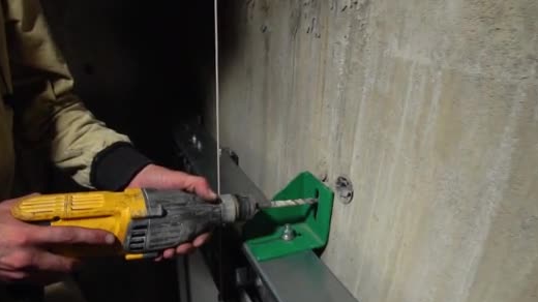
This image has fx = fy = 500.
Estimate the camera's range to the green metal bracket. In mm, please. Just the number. 695
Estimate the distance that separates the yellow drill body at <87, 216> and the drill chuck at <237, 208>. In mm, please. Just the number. 185
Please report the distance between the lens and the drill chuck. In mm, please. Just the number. 638
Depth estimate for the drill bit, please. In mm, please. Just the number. 662
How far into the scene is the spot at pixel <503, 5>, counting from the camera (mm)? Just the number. 382
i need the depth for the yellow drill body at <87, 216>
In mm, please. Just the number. 605
